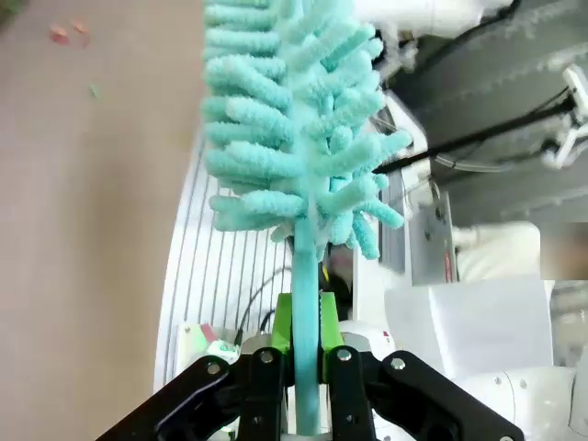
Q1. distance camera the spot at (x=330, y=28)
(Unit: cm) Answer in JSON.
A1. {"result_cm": 11.3}

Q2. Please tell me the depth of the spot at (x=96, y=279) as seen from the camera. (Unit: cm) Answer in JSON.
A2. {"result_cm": 37.8}

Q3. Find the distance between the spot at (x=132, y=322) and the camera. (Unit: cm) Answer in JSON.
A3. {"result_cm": 40.1}

